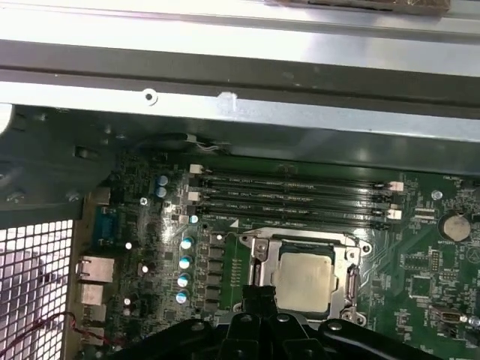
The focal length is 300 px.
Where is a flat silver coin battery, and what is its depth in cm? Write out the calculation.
Position in the image: (450, 227)
Opposite edges: (439, 221), (470, 232)
Size in pixels = √((470 - 439)² + (232 - 221)²) = 33 px
Actual size ≈ 2.3 cm
Distance = focal length · actual size / size in pixels = 300 · 2.3 / 33 = 20.9 cm
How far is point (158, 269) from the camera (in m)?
0.233
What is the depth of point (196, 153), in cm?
23.2
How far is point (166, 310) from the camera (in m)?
0.232
